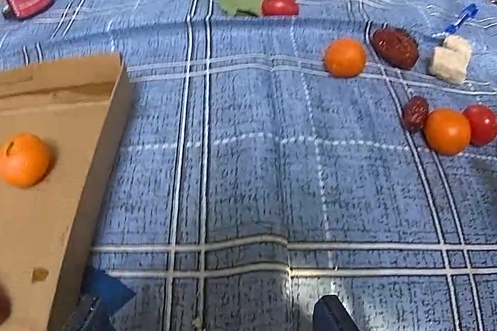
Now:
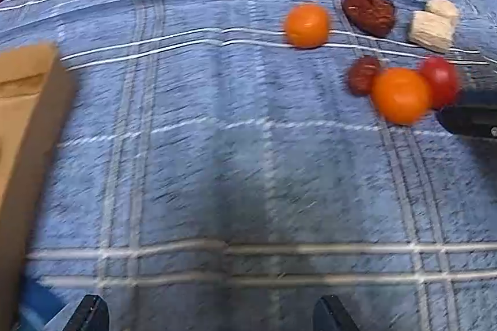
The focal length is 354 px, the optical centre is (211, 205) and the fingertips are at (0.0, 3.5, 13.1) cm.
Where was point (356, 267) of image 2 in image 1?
[397, 261]
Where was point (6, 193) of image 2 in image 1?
[83, 188]
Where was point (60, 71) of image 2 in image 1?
[126, 81]
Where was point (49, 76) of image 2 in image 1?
[118, 84]
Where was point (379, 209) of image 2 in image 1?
[412, 215]
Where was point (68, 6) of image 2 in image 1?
[119, 23]
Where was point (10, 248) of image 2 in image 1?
[79, 242]
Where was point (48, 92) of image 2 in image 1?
[116, 98]
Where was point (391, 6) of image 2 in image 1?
[414, 43]
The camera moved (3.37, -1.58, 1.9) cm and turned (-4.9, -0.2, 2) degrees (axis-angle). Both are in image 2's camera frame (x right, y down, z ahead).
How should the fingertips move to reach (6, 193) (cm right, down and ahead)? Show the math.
In image 1: (83, 188)
Lens distortion: too large to triangulate
Depth by eye ≈ 14.6 cm
Right of the camera ≈ -9.6 cm
Down from the camera ≈ -0.6 cm
Offset = (right, down, depth) - fingertips = (-9.6, -0.6, 14.6) - (0.0, 3.5, 13.1) = (-9.6, -4.1, 1.5) cm
Between the fingers? no
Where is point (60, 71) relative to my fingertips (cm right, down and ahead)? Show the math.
In image 1: (126, 81)
Lens distortion: too large to triangulate
Depth by eye ≈ 19.2 cm
Right of the camera ≈ -9.2 cm
Down from the camera ≈ -8.3 cm
Offset = (right, down, depth) - fingertips = (-9.2, -8.3, 19.2) - (0.0, 3.5, 13.1) = (-9.2, -11.8, 6.1) cm
Between the fingers? no
